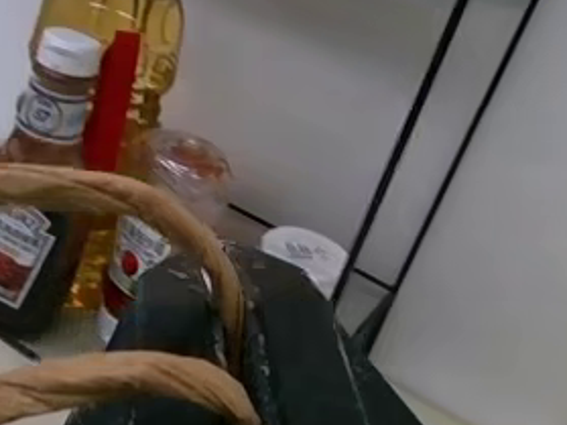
[request] Quick one: how much further out is the oil bottle seen at (108, 1) than point (169, 399)?
(A) 159.4 inches
(B) 15.2 inches
(C) 33.3 inches
(D) 72.9 inches
[reply] B
[request] camera to point (305, 261) distance pls
(A) 36.3 inches
(B) 18.9 inches
(C) 69.7 inches
[reply] B
[request] Where along the depth axis is the ketchup bottle seen at (15, 253), counting from the camera?
(A) 18.0 inches
(B) 8.6 inches
(C) 37.4 inches
(D) 77.8 inches
[reply] A
[request] For this photo, is point (250, 393) or point (17, 261) closer to the camera?
(A) point (17, 261)
(B) point (250, 393)
[reply] B
[request] What's the distance to point (474, 137) from the camera position?
(A) 12.7 inches
(B) 20.3 inches
[reply] B
[request] What is the depth value of point (559, 7)?
(A) 32.4 inches
(B) 18.9 inches
[reply] B
[request] What's the camera's distance to point (135, 173)?
(A) 18.5 inches
(B) 35.0 inches
[reply] A
